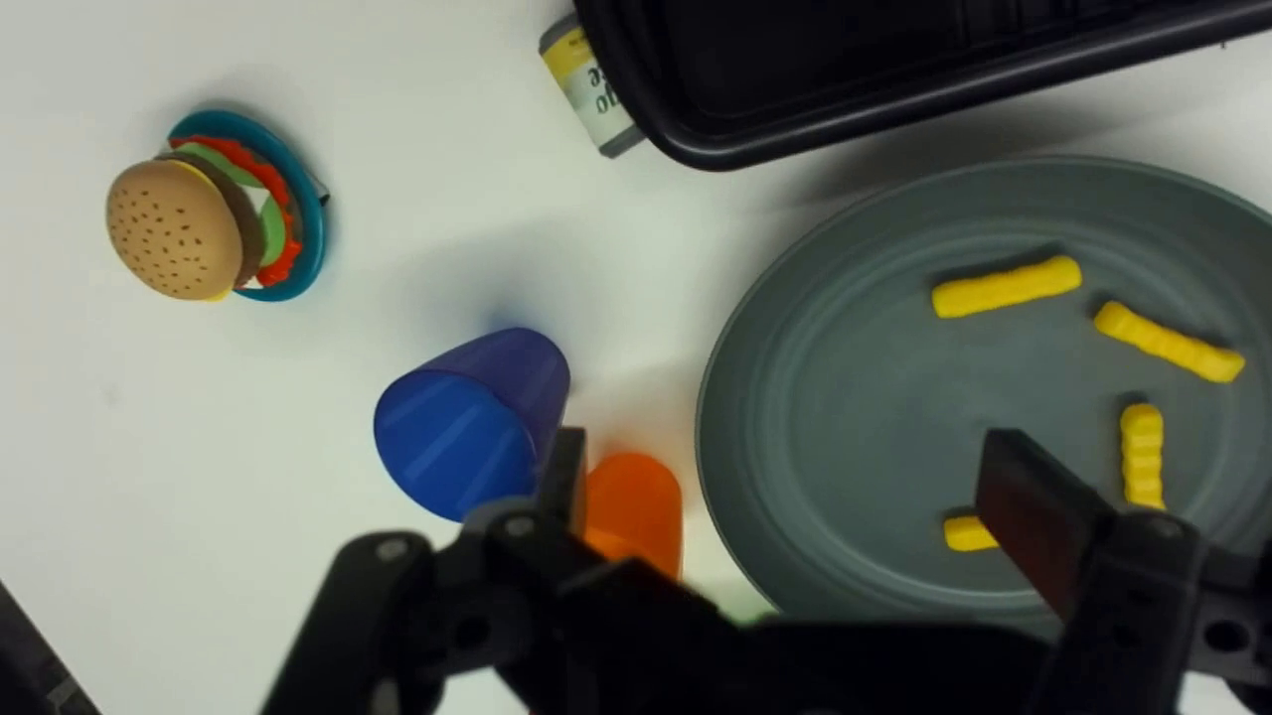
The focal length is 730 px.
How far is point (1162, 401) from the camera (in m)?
0.302
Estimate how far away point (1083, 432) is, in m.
0.317
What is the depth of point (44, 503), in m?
0.556
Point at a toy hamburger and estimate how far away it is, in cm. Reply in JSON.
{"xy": [214, 207], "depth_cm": 32.3}
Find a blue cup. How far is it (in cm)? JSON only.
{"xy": [470, 410], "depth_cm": 30.9}
